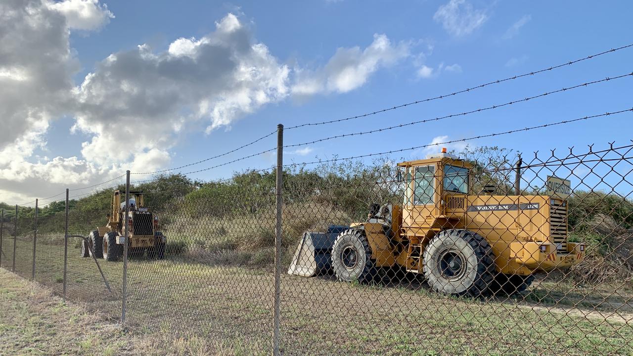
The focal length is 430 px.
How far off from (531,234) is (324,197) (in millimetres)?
5016

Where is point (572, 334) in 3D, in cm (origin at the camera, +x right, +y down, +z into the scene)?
(321, 197, 538)

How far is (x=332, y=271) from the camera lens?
35.6 feet

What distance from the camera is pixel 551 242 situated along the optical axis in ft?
24.0

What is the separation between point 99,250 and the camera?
17.2 meters

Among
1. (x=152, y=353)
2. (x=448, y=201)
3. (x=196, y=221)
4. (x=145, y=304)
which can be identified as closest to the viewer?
(x=152, y=353)

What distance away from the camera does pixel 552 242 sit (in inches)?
288

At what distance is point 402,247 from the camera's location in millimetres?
9109

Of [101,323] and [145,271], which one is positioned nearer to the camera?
[101,323]

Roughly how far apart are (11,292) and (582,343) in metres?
9.71

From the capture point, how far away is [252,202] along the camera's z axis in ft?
15.8

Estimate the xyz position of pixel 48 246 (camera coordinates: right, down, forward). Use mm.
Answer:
(-8653, 2225, 13859)

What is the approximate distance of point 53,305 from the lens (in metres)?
7.09

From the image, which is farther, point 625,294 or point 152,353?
point 625,294

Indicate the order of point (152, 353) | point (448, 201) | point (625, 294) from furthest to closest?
point (625, 294) > point (448, 201) > point (152, 353)

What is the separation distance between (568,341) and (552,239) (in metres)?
2.81

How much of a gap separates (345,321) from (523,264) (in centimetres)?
305

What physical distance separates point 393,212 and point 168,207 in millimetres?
4900

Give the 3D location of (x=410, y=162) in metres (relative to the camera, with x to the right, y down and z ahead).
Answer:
(1.90, -0.32, 8.70)

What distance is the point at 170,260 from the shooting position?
712cm

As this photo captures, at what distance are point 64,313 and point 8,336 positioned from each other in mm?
1029

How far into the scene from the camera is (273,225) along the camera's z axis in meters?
11.9

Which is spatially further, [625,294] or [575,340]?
[625,294]
